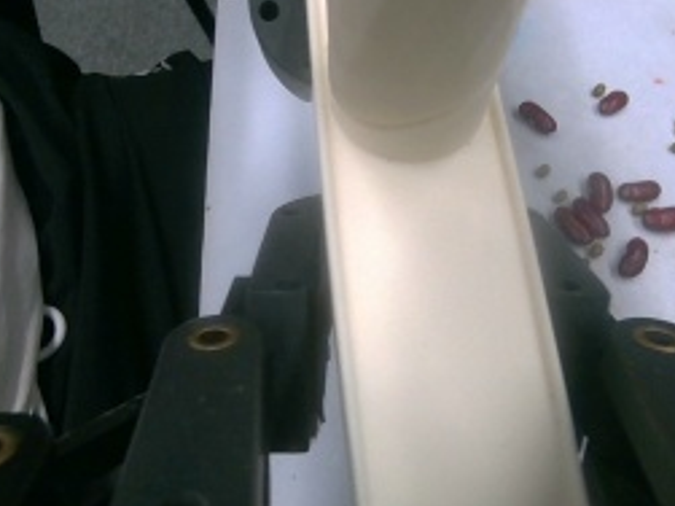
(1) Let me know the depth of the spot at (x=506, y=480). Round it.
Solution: Approximately 7 cm
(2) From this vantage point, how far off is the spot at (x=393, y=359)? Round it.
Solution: Approximately 8 cm
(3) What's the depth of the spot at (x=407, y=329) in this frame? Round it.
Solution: Approximately 8 cm
